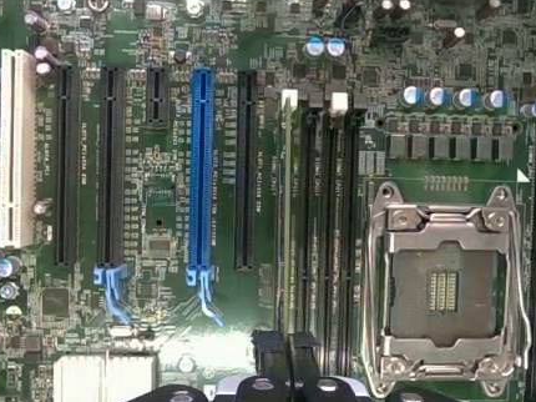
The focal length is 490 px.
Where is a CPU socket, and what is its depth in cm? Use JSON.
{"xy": [444, 308], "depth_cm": 23.5}
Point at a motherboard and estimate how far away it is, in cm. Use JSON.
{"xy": [200, 169], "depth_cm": 22.3}
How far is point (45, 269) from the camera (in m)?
0.229
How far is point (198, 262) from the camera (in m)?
0.226
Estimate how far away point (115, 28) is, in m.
0.227
